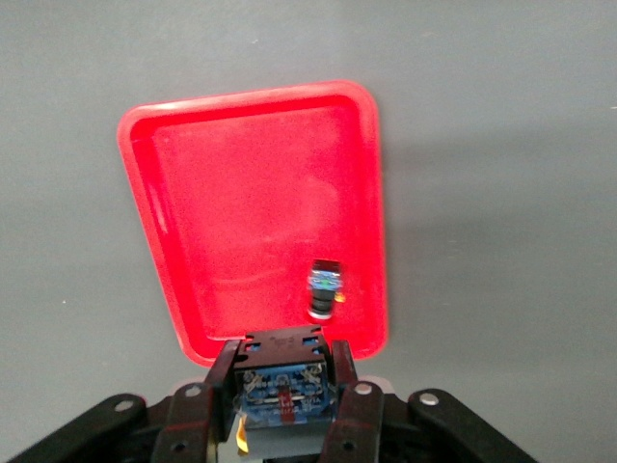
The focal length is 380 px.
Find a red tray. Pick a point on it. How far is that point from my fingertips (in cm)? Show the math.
Where the fingertips would meet: pixel (288, 377), depth ≈ 16.4 cm
Red tray: pixel (255, 185), depth ≈ 42.4 cm
Ahead = object depth - fingertip depth = 42.4 - 16.4 = 26.0 cm
Right of the fingertips ≈ -5.3 cm
Down from the fingertips ≈ -11.9 cm
Total distance = √(ahead² + right² + down²) = √(26.0² + (-5.3)² + (-11.9)²) = 29.1 cm
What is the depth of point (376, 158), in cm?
38.7
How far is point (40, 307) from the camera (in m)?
0.51
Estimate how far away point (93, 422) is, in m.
0.10
